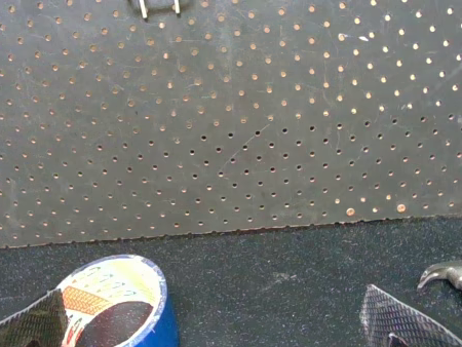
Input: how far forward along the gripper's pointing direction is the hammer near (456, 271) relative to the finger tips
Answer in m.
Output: 0.131
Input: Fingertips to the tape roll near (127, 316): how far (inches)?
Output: 8.1
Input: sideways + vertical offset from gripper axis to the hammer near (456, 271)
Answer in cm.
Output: right 18.9 / down 10.9
